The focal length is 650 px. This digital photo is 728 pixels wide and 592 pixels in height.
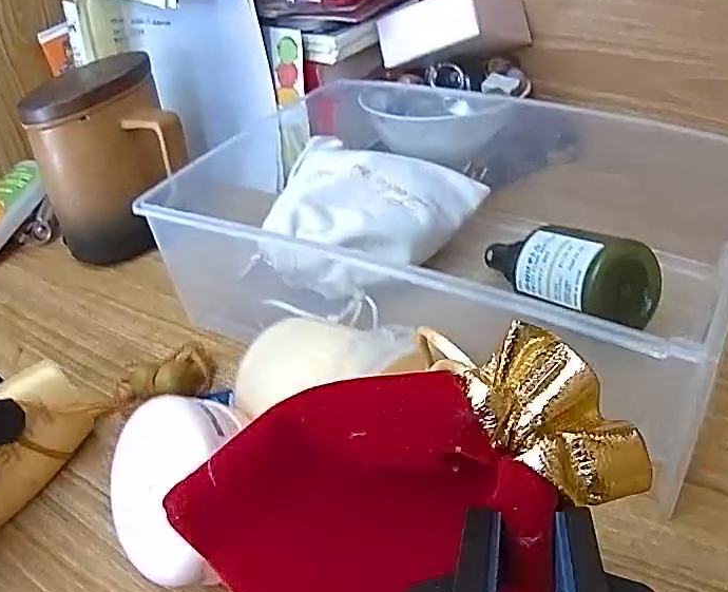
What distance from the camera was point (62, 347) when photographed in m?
0.343

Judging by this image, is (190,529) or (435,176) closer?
(190,529)

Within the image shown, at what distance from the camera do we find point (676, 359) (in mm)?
161

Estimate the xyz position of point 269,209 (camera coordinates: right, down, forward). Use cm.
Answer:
(-5.4, -4.9, 36.6)

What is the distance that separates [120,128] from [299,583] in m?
0.307

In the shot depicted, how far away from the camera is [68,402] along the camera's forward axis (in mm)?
268

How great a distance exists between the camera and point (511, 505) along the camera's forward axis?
110mm

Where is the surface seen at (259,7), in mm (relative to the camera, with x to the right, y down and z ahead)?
(-74, -181, 383)

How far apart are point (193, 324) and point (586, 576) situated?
0.918ft

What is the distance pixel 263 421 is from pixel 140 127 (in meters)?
0.271

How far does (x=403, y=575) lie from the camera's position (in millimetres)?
118

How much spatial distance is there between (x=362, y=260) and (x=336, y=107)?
197 millimetres

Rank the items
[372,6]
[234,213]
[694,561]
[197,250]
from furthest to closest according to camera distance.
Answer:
[372,6] > [234,213] > [197,250] > [694,561]

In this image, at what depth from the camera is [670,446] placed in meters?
0.184

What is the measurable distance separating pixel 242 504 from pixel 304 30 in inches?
13.56

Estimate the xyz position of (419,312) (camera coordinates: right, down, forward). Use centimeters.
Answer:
(1.9, 0.6, 22.0)

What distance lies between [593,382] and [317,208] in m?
0.220

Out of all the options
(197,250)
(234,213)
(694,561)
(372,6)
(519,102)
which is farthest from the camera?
(372,6)

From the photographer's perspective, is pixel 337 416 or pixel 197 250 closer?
pixel 337 416

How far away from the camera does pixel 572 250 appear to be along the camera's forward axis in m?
0.247

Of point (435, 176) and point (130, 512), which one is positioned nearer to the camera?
point (130, 512)

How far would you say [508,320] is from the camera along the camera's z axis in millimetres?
194

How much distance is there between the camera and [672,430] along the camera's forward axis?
17.9 cm
